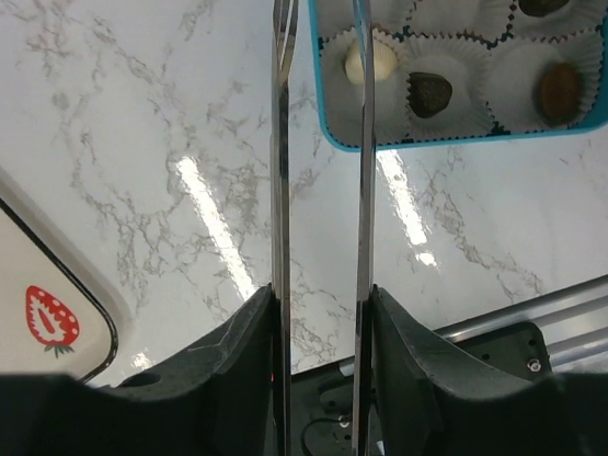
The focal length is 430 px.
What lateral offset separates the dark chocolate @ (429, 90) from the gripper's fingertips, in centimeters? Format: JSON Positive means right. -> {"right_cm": 7.4}
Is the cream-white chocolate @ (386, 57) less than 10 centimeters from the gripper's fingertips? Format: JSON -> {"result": false}
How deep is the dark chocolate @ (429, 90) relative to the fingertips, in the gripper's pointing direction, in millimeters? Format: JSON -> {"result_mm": 184}
